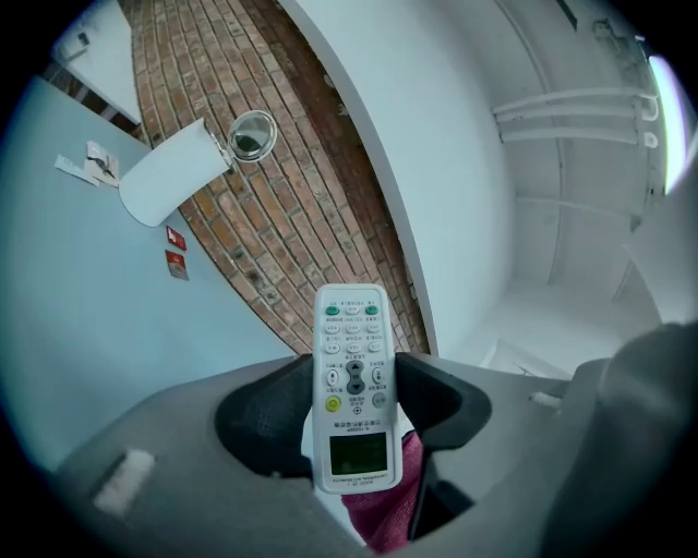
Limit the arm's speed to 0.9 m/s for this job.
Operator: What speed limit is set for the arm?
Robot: 0.9 m/s
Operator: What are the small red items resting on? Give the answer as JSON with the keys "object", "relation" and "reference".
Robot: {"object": "small red items", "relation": "on", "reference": "pale blue surface"}
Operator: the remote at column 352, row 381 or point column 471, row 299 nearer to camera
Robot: The remote at column 352, row 381.
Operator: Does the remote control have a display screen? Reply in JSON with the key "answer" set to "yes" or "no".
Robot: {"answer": "yes"}
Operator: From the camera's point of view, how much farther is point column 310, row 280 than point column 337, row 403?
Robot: 21.4 inches.
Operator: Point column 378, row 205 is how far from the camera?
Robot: 26.4 inches.
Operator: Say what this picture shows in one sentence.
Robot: A dark gripper holds a white remote control in a room with a brick-patterned area and a pale blue surface with a few small items on it.
